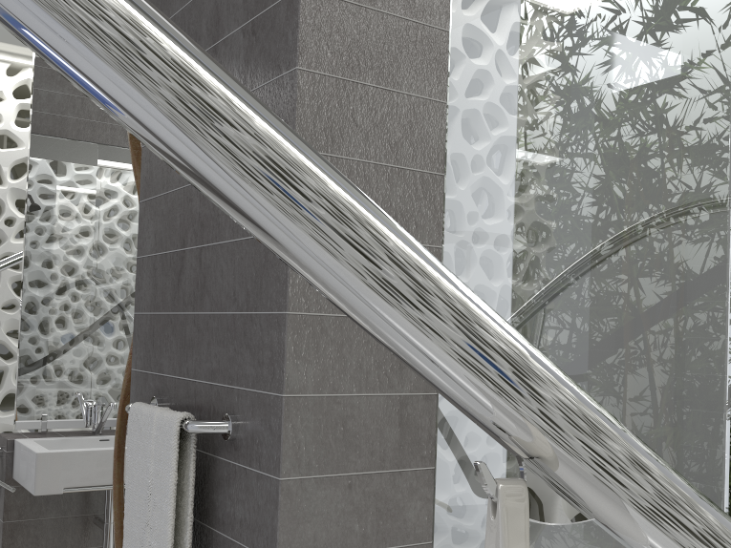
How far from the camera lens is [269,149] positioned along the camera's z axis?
447mm

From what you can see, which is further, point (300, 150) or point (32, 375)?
point (32, 375)

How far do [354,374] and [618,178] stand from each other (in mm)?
772

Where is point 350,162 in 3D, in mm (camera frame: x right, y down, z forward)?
(-25, -188, 1445)

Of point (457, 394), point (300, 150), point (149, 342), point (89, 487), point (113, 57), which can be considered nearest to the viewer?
point (113, 57)

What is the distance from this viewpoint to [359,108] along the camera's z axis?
4.79 feet

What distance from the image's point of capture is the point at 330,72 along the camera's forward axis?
1.43 meters

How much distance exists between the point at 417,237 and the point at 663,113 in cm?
75

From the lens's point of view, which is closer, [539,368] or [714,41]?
[539,368]

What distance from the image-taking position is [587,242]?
1748mm

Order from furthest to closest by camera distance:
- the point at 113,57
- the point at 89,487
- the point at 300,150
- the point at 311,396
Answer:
the point at 89,487
the point at 311,396
the point at 300,150
the point at 113,57

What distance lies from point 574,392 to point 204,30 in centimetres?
146

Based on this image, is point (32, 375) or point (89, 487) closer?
point (89, 487)

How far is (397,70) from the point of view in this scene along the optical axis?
4.94 ft

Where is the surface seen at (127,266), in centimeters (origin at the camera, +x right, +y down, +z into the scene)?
(-102, -3, 368)

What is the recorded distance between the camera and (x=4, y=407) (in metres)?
5.69

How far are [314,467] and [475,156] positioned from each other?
0.65 metres

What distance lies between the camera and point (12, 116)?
5605mm

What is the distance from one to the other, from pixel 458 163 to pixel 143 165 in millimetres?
849

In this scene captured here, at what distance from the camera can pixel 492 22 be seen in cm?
163

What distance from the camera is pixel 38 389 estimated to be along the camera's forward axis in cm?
346

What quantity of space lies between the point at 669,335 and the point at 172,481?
112 centimetres

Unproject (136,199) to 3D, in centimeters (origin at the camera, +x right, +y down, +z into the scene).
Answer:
(-98, -32, 371)
